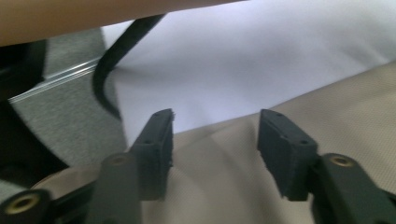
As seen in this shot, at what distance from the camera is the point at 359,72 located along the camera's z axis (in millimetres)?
149

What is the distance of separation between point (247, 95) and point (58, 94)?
4.056 feet

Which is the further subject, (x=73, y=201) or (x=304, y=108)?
(x=304, y=108)

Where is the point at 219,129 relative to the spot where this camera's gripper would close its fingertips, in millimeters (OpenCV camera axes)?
(6, 5, 27)

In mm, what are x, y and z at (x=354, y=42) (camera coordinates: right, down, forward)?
(125, -55, 161)

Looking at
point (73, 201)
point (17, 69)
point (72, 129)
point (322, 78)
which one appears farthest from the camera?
point (72, 129)

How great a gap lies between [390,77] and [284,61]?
0.073 m

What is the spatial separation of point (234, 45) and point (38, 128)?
1196 millimetres

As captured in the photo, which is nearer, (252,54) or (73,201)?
(73,201)

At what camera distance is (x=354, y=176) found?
0.197 ft

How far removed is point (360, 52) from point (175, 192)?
0.174 metres

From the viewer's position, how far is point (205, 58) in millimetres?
168

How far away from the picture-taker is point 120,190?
56 mm

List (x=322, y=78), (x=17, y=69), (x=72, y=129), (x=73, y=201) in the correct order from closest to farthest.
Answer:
(x=73, y=201)
(x=17, y=69)
(x=322, y=78)
(x=72, y=129)

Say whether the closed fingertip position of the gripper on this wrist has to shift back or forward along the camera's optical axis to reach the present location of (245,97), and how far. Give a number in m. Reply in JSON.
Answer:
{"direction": "forward", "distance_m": 0.036}

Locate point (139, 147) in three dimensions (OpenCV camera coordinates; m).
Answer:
(-0.021, 0.013, 0.073)

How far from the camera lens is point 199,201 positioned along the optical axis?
0.397 feet

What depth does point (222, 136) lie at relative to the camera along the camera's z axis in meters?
0.136

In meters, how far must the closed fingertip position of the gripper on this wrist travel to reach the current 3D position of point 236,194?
0.045

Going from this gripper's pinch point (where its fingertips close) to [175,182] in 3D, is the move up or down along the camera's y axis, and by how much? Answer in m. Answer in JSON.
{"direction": "down", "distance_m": 0.038}

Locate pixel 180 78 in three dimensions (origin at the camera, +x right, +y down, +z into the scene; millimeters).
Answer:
(-13, -26, 161)

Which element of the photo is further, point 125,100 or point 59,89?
point 59,89

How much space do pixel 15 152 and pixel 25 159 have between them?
1.8cm

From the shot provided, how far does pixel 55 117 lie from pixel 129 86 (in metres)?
1.105

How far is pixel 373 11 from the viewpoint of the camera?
0.172 metres

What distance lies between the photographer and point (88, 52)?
1.217 metres

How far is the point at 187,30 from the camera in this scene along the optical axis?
184 millimetres
